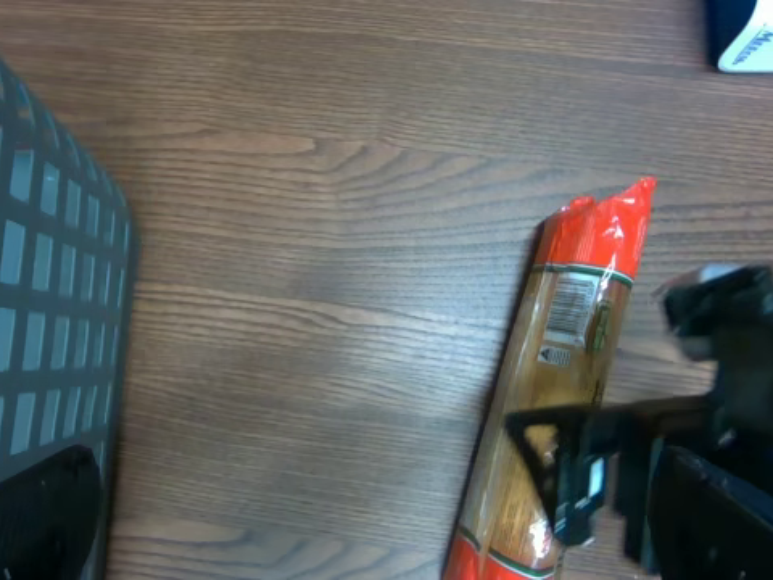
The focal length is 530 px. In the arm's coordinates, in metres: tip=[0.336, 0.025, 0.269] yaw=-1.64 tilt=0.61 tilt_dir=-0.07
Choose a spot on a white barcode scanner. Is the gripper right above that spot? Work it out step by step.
White barcode scanner: pixel (770, 34)
Spot straight below the gripper: (364, 400)
Error right in the image ≈ 0.274 m
Error up in the image ≈ 0.249 m
Image right, in the arm's axes = (cos(yaw), sin(yaw)) = (cos(-1.64), sin(-1.64)) = (-0.069, -0.998)
Image up, in the arm's axes = (-sin(yaw), cos(yaw)) = (0.998, -0.069)
Move = error right × image right + error up × image up = 0.274 × (-0.069, -0.998) + 0.249 × (0.998, -0.069) = (0.230, -0.291) m
Target = tip + move = (0.336, 0.025) + (0.230, -0.291) = (0.566, -0.266) m
Length of the move = √(0.230² + (-0.291)²) = 0.371 m
Lined up (within 0.02 m)? 0.371 ≥ 0.02, so no
